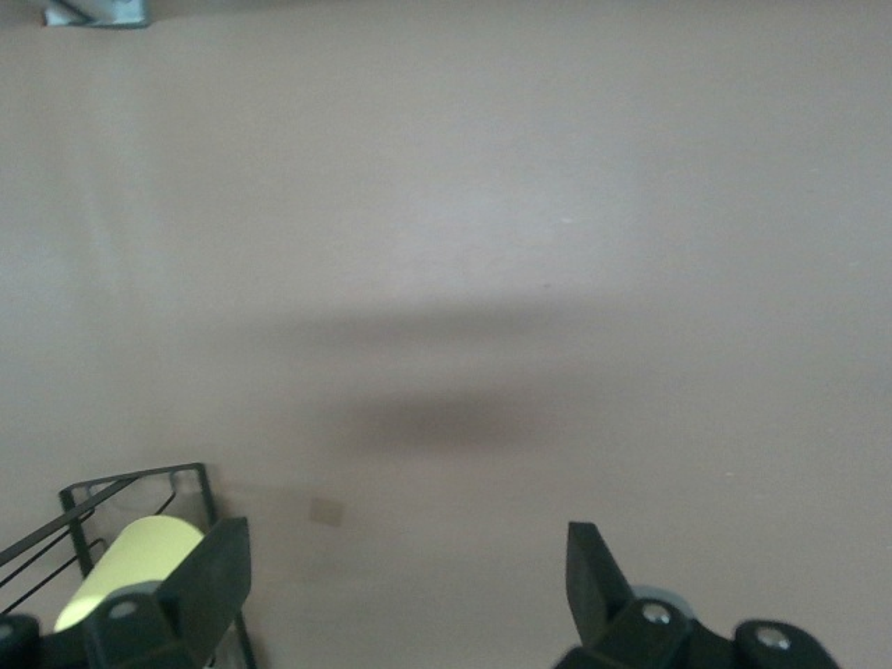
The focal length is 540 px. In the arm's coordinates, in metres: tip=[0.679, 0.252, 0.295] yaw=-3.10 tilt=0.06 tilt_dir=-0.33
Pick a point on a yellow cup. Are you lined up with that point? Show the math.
Yellow cup: at (120, 580)
Going straight down, the gripper lands at: (453, 373)
Error right in the picture ≈ -0.198 m
Error up in the picture ≈ -0.102 m
Picture right, in the arm's axes = (cos(yaw), sin(yaw)) = (cos(-3.10), sin(-3.10)) = (-0.999, -0.042)
Picture up, in the arm's axes = (-sin(yaw), cos(yaw)) = (0.042, -0.999)
Move = error right × picture right + error up × picture up = -0.198 × (-0.999, -0.042) + (-0.102) × (0.042, -0.999) = (0.194, 0.110) m
New position = tip + move = (0.679, 0.252) + (0.194, 0.110) = (0.873, 0.362) m
Distance to move = √(0.194² + 0.110²) = 0.223 m
Lined up (within 0.02 m)? 0.223 ≥ 0.02, so no
